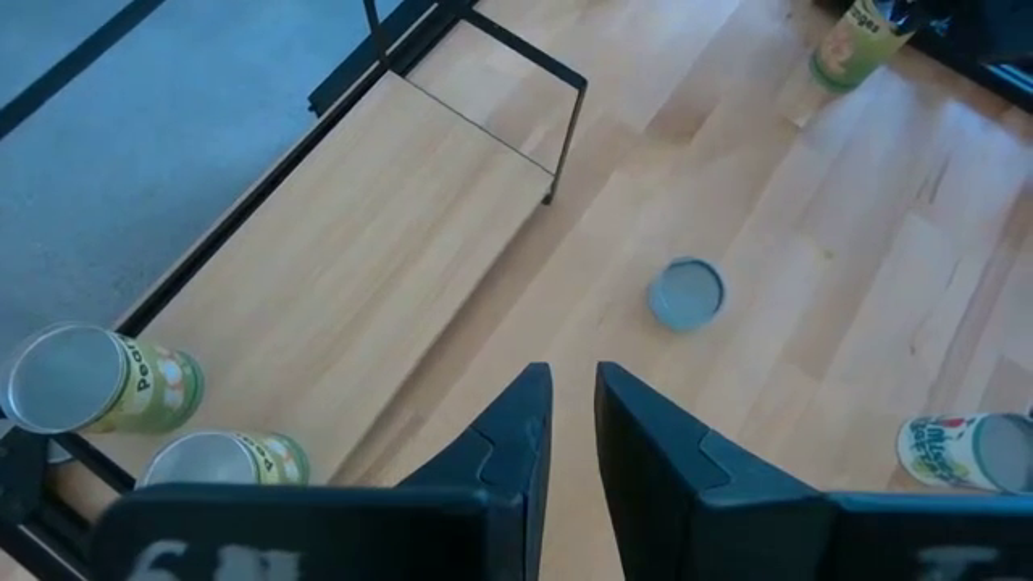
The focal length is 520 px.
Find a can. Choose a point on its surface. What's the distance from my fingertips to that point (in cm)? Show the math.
Where the fingertips would meet: pixel (569, 387), depth ~ 11.0 cm
Can: pixel (94, 381), depth ~ 31.9 cm
Forward = object depth - fingertip depth = 31.9 - 11.0 = 20.9 cm
Right of the fingertips ~ -27.4 cm
Down from the fingertips ~ 3.4 cm
Straight-line distance = sqrt(forward**2 + right**2 + down**2) = sqrt(20.9**2 + (-27.4)**2 + 3.4**2) = 34.6 cm
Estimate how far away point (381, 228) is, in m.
0.463
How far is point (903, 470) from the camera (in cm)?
48.4
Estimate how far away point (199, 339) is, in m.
0.425
